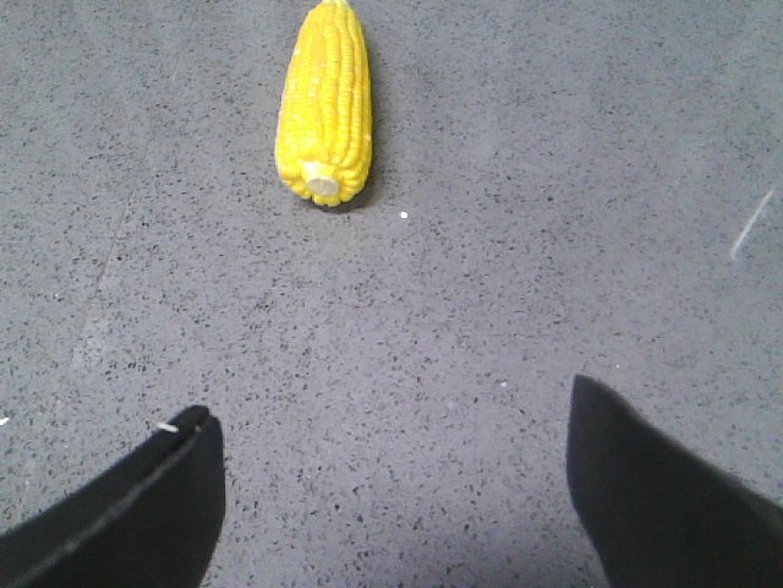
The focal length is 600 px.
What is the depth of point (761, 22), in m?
0.435
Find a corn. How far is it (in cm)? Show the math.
Position in the image: (324, 125)
Edges: (282, 103), (370, 103)
Size in pixels = 370 - 282 = 88 px
Physical size ≈ 4.9 cm
Distance = focal length * physical size / size in pixels = 600 * 4.9 / 88 = 33.4 cm
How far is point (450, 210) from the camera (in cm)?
33.4
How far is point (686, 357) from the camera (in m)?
0.279
